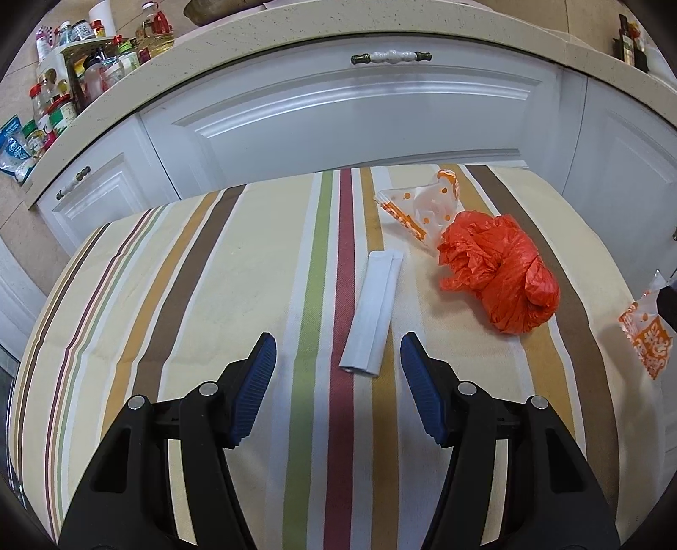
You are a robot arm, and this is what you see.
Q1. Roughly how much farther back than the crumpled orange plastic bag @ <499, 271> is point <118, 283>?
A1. The gap is 10.4 centimetres.

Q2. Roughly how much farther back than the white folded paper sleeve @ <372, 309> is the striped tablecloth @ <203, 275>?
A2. The gap is 5.2 centimetres.

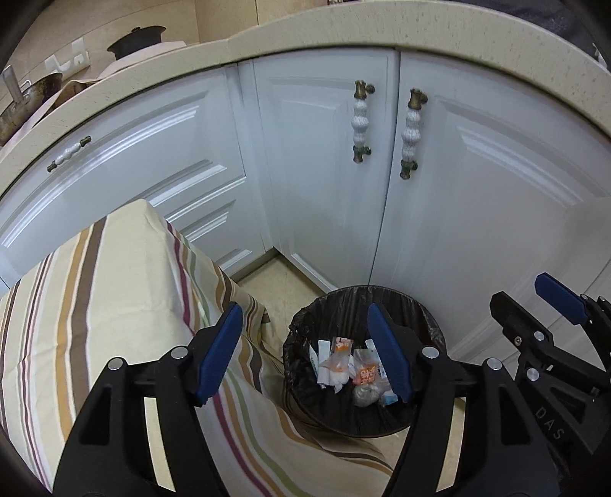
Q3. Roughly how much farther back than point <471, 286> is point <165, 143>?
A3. The gap is 12.3 centimetres.

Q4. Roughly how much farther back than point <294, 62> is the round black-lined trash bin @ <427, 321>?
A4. The gap is 5.5 centimetres.

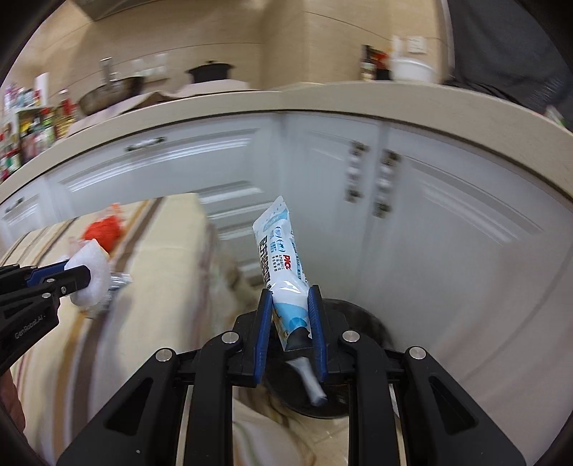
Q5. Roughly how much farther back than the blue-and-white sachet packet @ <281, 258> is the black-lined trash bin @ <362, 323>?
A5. The gap is 30.3 centimetres.

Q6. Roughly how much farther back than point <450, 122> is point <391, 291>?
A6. The gap is 22.0 centimetres.

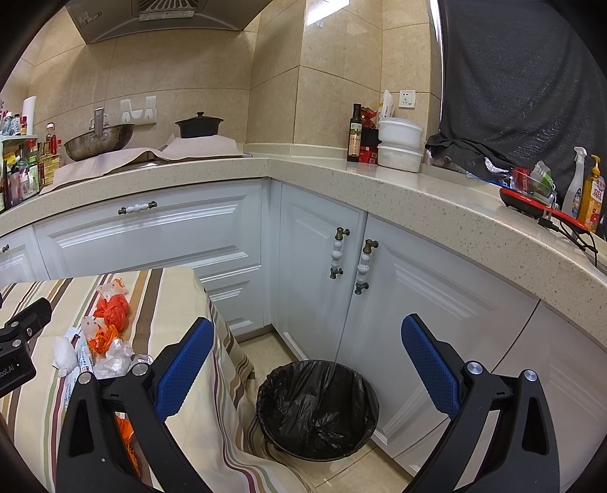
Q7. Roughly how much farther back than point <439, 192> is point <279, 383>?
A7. The gap is 17.5 centimetres.

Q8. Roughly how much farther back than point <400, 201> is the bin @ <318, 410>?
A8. The gap is 16.3 centimetres.

